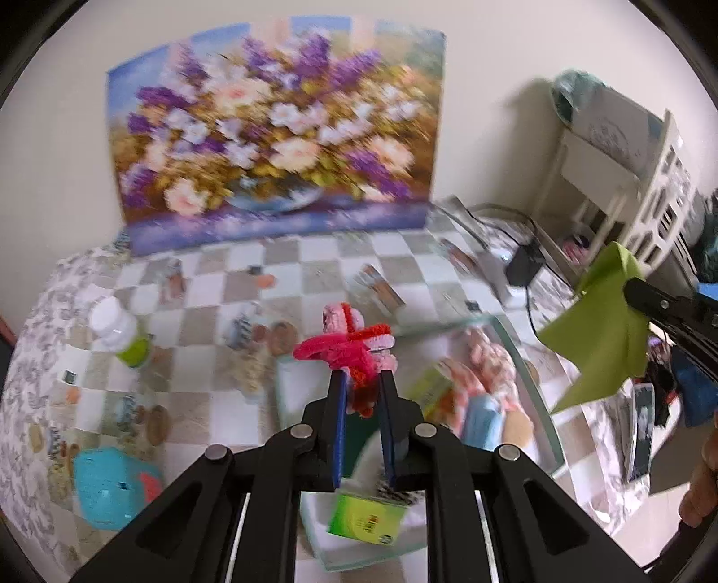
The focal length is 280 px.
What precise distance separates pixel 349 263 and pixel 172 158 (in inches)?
14.29

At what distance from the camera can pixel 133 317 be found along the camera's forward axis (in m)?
0.265

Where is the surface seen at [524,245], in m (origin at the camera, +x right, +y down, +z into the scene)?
(0.256, -0.096, 0.361)

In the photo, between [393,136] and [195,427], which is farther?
[393,136]

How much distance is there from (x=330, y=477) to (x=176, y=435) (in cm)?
29.7

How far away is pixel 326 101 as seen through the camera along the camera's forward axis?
339 mm

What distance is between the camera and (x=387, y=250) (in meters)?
0.462

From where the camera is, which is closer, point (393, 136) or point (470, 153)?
point (393, 136)

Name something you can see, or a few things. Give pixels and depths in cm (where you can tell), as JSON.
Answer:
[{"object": "lime green sheet", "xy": [597, 332]}, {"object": "flower painting", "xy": [278, 135], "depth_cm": 36.0}, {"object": "white bottle", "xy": [119, 332]}, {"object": "shallow clear tray", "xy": [531, 395]}, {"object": "blue toy", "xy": [112, 489]}]

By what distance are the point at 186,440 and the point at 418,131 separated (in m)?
0.561

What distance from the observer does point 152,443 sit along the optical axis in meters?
0.233

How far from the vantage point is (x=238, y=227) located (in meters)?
0.443

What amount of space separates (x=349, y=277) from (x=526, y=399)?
308 millimetres

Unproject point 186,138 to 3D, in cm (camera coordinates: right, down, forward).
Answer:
(-27.9, -27.8, 32.2)

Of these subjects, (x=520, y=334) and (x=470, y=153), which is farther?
(x=470, y=153)

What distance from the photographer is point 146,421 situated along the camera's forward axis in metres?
0.248

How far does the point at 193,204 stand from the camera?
0.396 meters

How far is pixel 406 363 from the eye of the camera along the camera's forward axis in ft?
1.083
